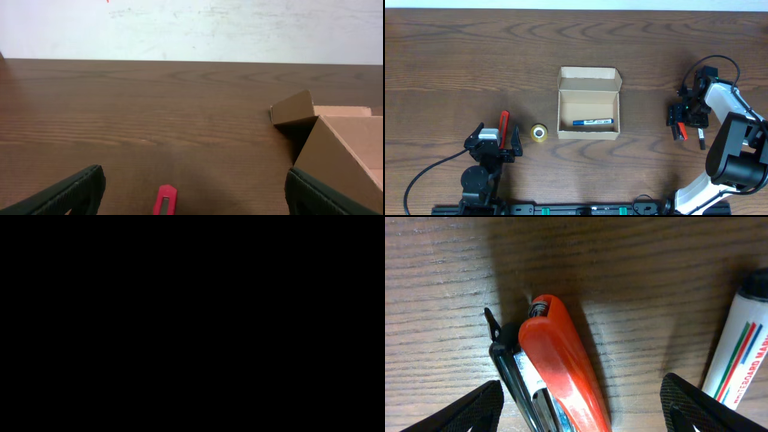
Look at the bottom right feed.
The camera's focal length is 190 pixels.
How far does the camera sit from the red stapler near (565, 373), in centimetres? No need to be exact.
~7 cm
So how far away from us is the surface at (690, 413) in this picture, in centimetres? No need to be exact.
~6 cm
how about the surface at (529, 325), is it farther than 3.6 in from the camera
nope
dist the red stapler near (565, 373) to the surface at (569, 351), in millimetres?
~8 mm
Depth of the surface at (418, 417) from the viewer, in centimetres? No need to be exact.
~12 cm
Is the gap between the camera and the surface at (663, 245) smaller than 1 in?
nope
